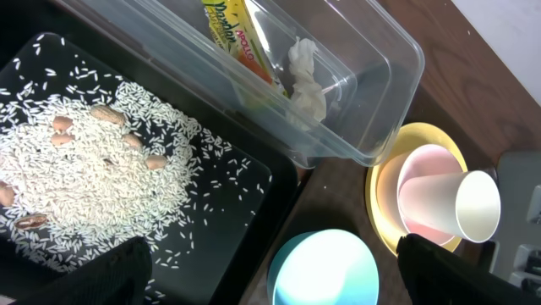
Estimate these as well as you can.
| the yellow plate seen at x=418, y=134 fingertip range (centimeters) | 34.2 |
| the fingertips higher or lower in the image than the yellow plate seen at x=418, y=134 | lower |
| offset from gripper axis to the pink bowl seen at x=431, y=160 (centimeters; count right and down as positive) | 19.9, 8.6 |
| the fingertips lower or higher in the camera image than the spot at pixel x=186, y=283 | higher |
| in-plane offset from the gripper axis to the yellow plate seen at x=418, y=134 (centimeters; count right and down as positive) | 19.6, 6.7 |
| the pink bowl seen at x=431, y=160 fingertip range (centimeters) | 31.8 |
